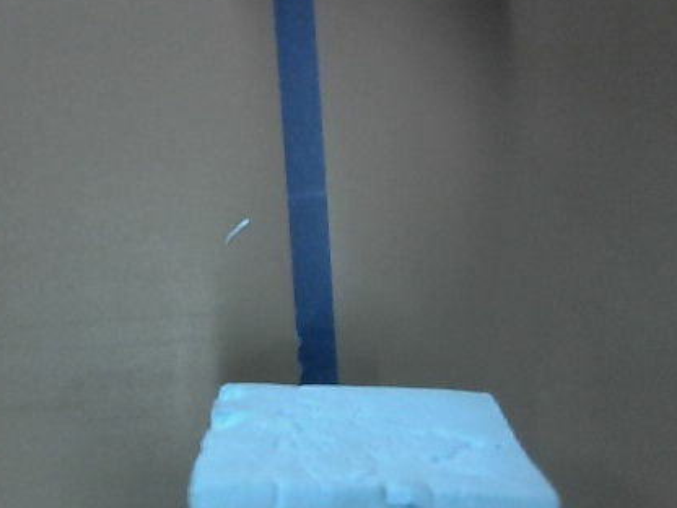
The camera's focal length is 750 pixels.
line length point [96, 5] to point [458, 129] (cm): 9.4
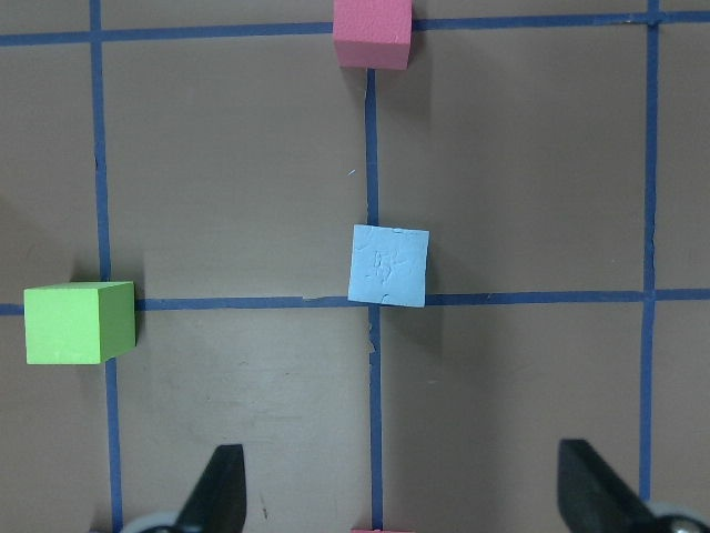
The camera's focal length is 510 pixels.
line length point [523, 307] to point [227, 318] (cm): 26.3
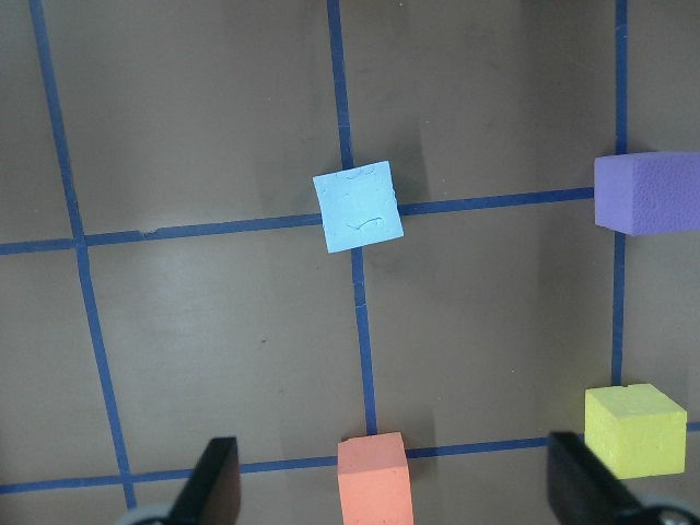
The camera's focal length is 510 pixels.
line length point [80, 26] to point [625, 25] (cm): 45.0
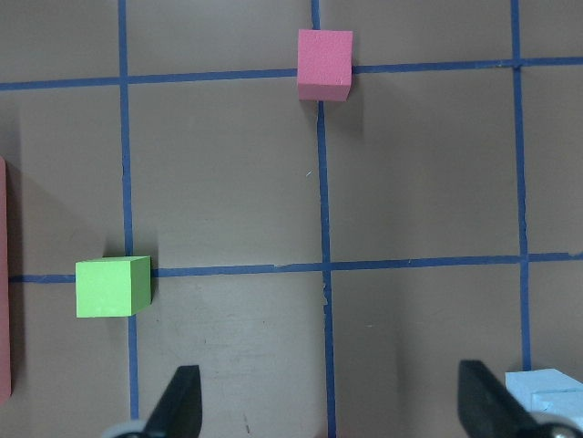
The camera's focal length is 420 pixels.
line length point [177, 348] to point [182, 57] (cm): 35.7
